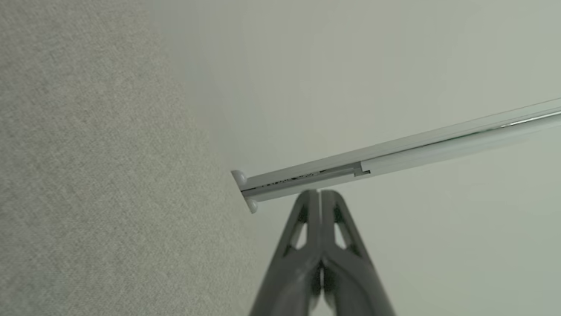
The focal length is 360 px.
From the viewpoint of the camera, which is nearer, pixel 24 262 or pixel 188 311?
pixel 24 262

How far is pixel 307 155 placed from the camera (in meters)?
0.818

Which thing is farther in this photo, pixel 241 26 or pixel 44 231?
pixel 241 26

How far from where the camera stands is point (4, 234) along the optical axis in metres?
0.163

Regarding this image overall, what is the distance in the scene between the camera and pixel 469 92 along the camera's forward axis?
27.81 inches

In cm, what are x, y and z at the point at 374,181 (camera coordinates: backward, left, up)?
(-82.5, -21.9, -5.5)

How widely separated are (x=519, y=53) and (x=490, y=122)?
5.73 inches

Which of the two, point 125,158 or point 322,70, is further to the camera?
point 322,70

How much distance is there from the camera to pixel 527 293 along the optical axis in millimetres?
923

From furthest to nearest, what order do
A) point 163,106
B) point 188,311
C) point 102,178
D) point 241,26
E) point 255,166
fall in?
point 255,166
point 241,26
point 163,106
point 188,311
point 102,178

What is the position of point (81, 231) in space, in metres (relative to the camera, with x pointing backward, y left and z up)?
(-0.200, 0.103, -0.039)

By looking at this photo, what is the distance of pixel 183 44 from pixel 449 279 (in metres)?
0.876

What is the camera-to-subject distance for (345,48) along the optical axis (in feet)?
2.327

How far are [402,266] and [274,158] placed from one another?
0.456 meters

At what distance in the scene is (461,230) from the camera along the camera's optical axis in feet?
2.816

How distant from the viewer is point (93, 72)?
0.824 feet

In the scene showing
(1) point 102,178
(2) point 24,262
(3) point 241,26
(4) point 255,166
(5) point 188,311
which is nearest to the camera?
(2) point 24,262

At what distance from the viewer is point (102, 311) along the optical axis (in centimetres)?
19.5

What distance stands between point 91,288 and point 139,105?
14.3 centimetres

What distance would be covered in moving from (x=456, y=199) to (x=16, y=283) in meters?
0.849

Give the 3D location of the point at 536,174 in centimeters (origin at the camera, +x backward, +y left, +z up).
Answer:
(-76.2, -58.6, -3.6)

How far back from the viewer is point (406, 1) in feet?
2.154

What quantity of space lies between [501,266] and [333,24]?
760 millimetres
